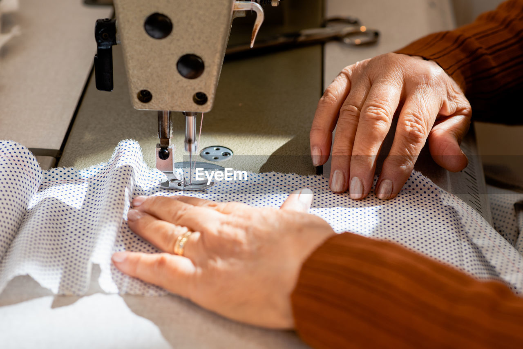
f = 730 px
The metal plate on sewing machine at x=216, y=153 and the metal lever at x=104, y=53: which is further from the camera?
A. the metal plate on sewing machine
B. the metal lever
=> A.
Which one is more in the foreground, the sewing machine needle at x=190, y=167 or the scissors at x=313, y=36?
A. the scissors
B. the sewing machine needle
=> B.
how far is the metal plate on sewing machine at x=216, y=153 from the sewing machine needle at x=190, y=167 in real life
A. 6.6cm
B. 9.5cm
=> A.
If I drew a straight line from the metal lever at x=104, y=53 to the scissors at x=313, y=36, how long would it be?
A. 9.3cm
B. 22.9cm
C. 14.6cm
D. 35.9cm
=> D.
